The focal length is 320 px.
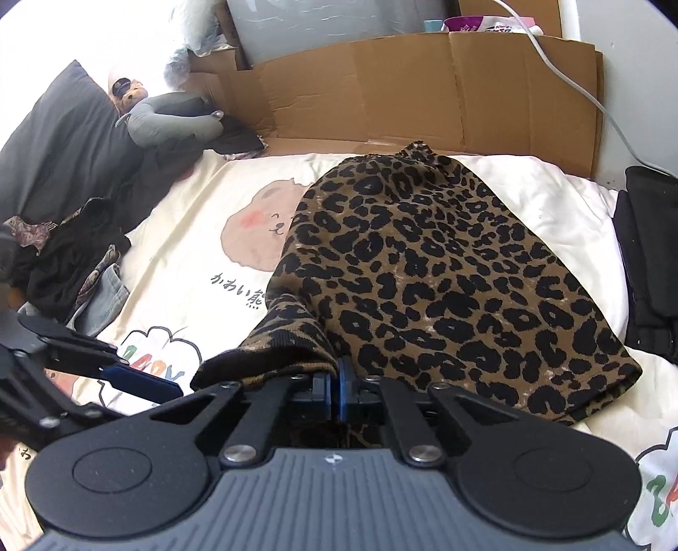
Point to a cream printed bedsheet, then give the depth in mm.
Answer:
(191, 263), 421 mm

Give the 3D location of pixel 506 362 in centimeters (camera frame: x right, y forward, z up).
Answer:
(12.4, 20.3, -5.3)

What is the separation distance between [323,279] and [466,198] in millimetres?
203

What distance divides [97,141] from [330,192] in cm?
72.8

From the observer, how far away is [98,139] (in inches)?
22.89

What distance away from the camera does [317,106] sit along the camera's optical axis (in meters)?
0.620

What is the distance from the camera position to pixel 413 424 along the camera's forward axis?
0.220ft

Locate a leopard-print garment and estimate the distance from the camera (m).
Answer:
[441,288], 0.246 m

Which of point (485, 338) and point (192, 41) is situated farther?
point (192, 41)

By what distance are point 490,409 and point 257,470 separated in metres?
0.060

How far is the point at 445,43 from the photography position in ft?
1.161

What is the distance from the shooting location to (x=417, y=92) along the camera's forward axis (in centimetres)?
45.2

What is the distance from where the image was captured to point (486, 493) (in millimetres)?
44

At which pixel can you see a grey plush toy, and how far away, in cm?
[170, 119], 60.7 cm

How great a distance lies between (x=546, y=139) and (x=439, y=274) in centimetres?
33.3

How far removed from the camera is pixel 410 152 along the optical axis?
39.5 centimetres

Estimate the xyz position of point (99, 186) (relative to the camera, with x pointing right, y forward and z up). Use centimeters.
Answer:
(-61.4, 61.5, 26.8)

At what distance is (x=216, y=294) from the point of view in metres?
0.364

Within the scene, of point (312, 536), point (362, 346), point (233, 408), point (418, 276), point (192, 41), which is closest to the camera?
point (312, 536)

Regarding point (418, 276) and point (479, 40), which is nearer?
point (418, 276)
